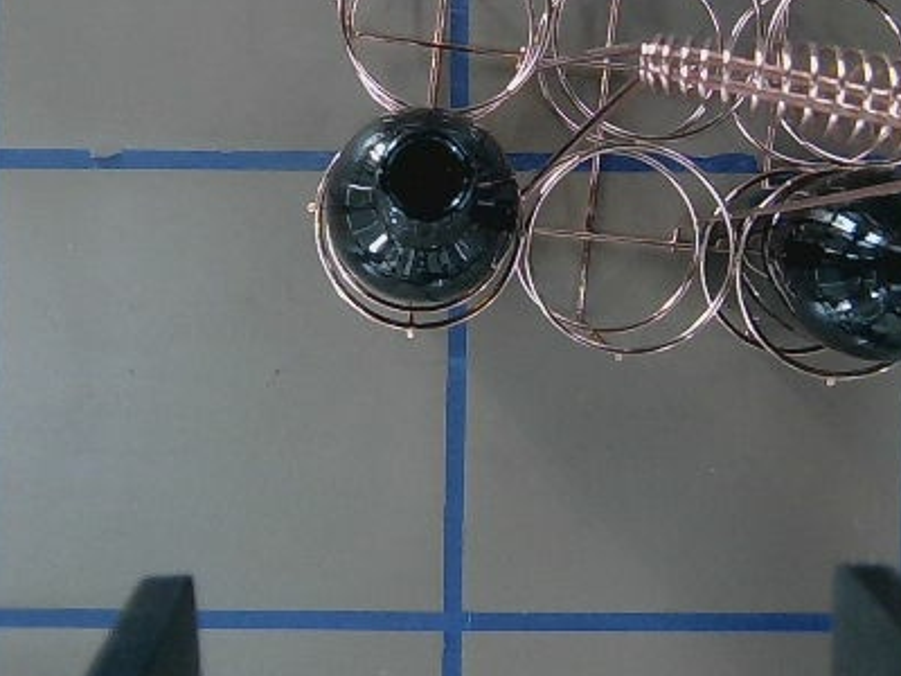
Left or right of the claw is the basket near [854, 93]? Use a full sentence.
Compared with the jaws, the basket near [854, 93] is off to the right.
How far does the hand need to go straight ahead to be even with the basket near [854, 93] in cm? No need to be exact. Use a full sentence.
Ignoring sideways offset, the basket near [854, 93] is ahead of the fingertips along the tool axis by 6 centimetres.
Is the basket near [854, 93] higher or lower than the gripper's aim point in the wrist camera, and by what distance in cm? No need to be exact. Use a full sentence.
The gripper's vertical error to the basket near [854, 93], expressed in its own frame, is 8 centimetres up.
